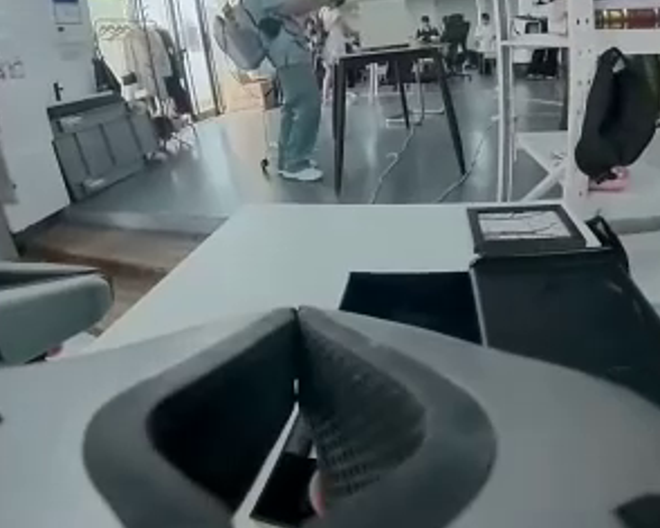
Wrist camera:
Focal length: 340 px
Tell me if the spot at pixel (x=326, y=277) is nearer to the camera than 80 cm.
Yes.
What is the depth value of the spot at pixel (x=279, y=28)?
It's roughly 153.6 cm from the lens.
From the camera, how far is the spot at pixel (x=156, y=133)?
Depth: 292.2 cm.
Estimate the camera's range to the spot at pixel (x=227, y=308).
The depth is 41.9 cm.
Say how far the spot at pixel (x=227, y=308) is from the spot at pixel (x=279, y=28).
That's roughly 175.0 cm.
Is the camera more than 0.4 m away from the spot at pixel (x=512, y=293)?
No.
